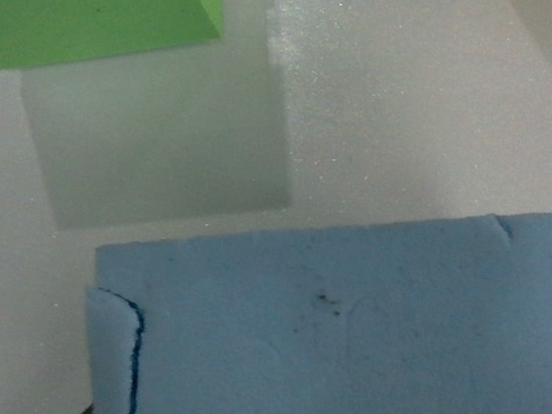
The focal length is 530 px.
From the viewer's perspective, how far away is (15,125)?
149 millimetres

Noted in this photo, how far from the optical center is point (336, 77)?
13.6 cm

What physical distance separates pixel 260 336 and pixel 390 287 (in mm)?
16

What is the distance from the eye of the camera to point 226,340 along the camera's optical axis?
0.063 m

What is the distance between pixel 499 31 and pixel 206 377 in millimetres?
113

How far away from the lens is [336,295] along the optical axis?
0.062m

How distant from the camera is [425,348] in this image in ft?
0.196

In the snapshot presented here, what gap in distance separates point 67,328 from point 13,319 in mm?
15

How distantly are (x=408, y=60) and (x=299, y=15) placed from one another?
0.031 m

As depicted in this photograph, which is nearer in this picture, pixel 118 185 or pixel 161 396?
pixel 161 396

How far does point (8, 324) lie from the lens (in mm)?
140

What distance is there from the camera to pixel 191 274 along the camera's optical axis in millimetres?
65

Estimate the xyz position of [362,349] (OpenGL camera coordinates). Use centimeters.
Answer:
(1.0, -1.7, -6.0)

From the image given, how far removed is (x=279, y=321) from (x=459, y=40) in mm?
100

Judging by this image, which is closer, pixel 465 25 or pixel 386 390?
pixel 386 390

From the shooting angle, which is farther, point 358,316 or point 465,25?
point 465,25

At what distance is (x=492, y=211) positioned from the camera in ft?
0.406

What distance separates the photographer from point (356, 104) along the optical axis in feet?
0.440

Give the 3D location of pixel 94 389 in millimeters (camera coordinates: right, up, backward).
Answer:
(-22, -22, -64)

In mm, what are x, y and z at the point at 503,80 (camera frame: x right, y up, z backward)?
(56, 31, -129)

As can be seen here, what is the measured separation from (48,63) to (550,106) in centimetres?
12.8
